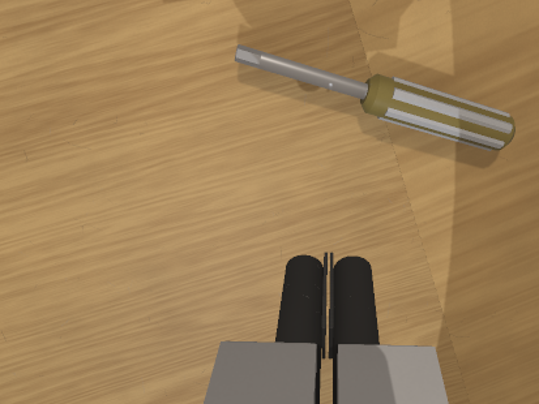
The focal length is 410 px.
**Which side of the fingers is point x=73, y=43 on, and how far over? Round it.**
Left: 4 in

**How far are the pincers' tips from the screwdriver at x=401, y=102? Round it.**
3 in

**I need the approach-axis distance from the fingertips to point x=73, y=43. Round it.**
3 in

